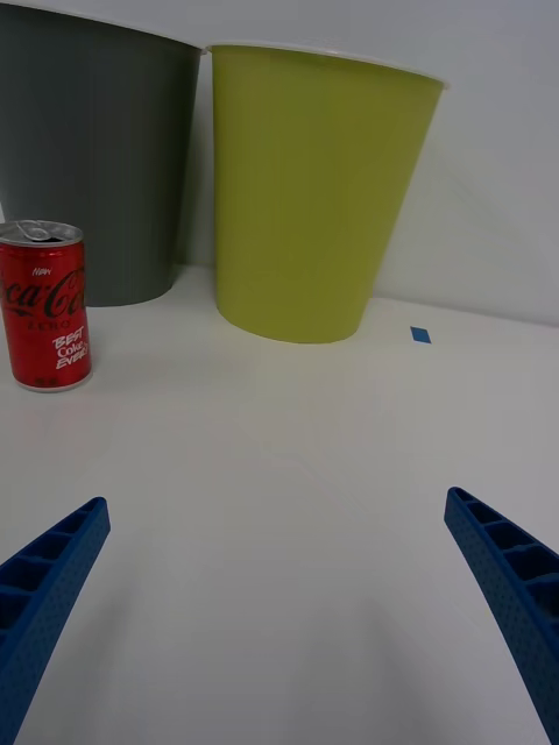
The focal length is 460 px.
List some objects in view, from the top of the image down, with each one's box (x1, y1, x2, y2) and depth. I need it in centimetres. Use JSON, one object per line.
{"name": "dark gray bin", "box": [0, 5, 200, 305], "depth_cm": 35.3}
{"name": "yellow-green bin", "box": [211, 43, 445, 342], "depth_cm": 34.4}
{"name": "red soda can", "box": [0, 220, 91, 391], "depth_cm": 26.9}
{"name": "blue tape piece", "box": [410, 327, 431, 343], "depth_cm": 50.4}

